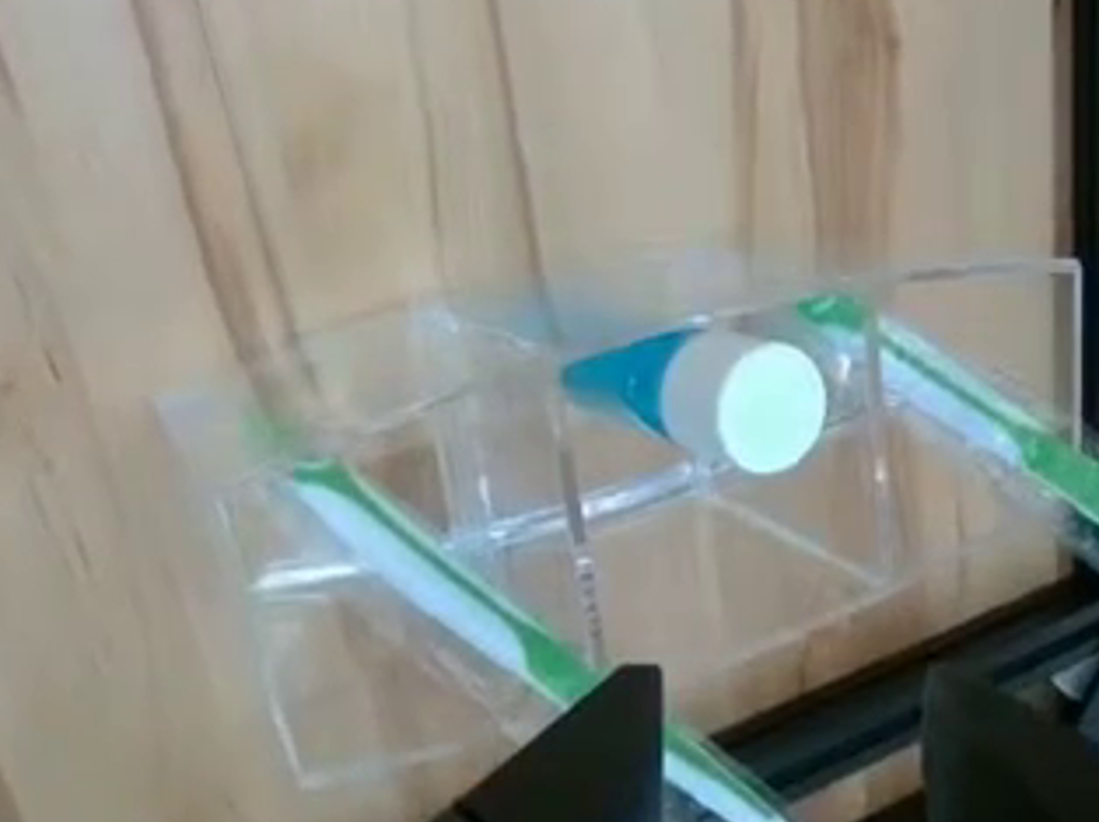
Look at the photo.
I'm curious how long the white cap is. Answer in m. No need to be exact. Digits only.

0.03

Could you tell me the width of the white cap in m? No need to be exact. Digits only.

0.02

What distance is the toothbrush at column 953, row 397 from the camera at in m? No need to be exact. Digits only.

0.25

So how far away from us is the white cap in this picture in m? No need to be exact. Digits only.

0.19

